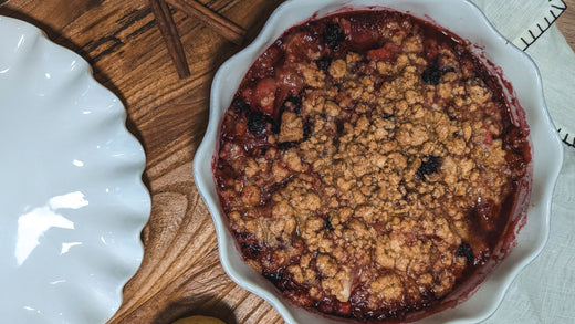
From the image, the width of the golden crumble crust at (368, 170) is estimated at 21.0 cm.
